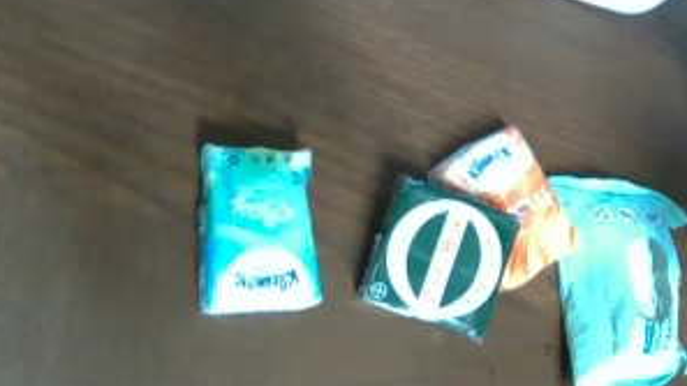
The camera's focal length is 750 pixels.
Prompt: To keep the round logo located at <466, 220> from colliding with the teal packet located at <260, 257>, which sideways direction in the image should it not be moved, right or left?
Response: left

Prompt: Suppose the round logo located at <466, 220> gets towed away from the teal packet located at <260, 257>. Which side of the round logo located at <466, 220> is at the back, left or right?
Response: left

